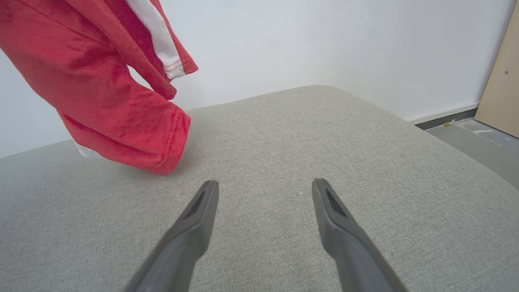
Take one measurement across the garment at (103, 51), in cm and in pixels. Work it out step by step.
Real size ≈ 13.6 cm
Edge pixels: (45, 99), (160, 6)
Apparent size = sqrt((160 - 45)^2 + (99 - 6)^2) = 148 px
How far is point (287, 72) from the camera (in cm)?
69.8
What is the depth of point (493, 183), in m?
0.27
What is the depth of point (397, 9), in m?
0.68
